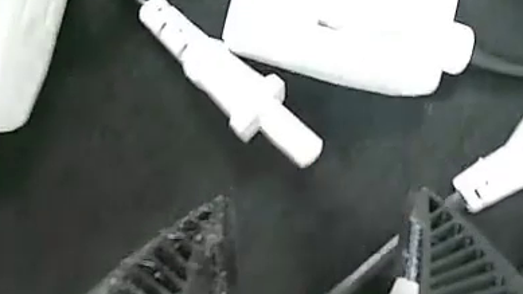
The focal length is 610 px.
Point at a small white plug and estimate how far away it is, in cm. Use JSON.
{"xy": [250, 98], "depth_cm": 13.7}
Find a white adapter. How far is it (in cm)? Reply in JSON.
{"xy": [328, 6], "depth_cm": 13.3}
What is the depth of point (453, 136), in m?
0.16
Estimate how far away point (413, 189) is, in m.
0.16
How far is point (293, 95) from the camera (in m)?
0.16
